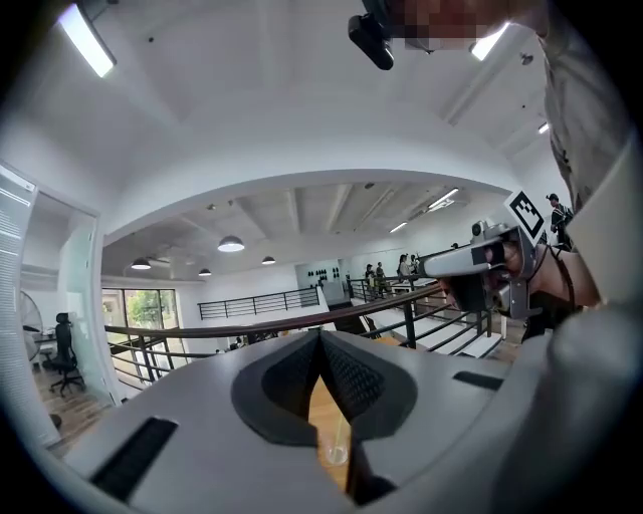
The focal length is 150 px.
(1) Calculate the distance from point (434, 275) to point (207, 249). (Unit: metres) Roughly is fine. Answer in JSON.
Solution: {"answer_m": 7.6}
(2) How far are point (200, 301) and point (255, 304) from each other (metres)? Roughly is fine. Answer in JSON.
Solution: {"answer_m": 2.9}
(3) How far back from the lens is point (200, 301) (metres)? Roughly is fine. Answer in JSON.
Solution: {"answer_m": 6.3}
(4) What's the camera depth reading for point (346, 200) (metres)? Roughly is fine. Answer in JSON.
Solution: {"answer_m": 4.6}
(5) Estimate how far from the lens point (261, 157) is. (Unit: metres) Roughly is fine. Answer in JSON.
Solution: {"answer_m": 1.2}
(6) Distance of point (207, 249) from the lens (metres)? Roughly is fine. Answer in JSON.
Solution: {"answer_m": 5.8}
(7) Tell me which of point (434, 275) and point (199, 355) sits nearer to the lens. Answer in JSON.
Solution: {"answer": "point (434, 275)"}
